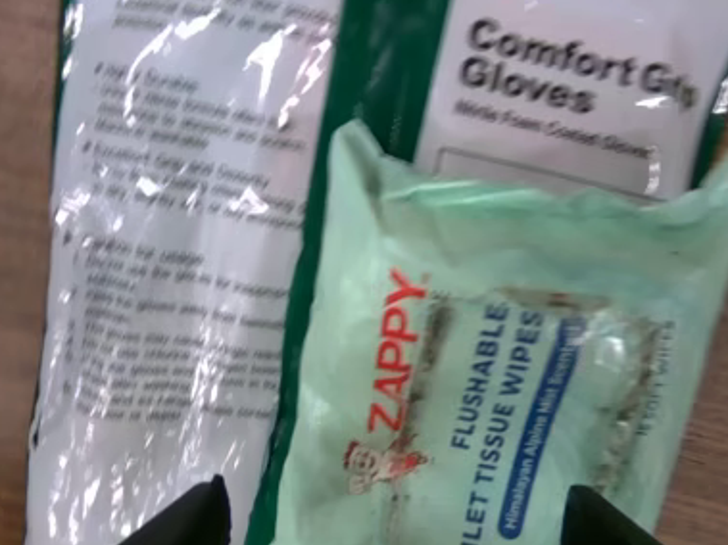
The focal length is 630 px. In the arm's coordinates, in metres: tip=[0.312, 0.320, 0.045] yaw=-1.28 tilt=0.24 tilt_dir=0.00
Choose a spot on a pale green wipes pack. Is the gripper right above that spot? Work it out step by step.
Pale green wipes pack: at (519, 304)
Spot straight below the gripper: (387, 455)
Offset right in the picture ~ 0.022 m
Offset up in the picture ~ 0.029 m
Picture right, in the arm's axes = (cos(yaw), sin(yaw)) = (cos(-1.28), sin(-1.28)) = (0.287, -0.958)
Picture up, in the arm's axes = (-sin(yaw), cos(yaw)) = (0.958, 0.287)
Move = offset right * picture right + offset up * picture up = 0.022 * (0.287, -0.958) + 0.029 * (0.958, 0.287) = (0.034, -0.013) m
Goal = tip + move = (0.312, 0.320) + (0.034, -0.013) = (0.346, 0.307) m
Length of the move = sqrt(0.034**2 + (-0.013)**2) = 0.036 m
Lined up (within 0.02 m)? 0.036 >= 0.02, so no
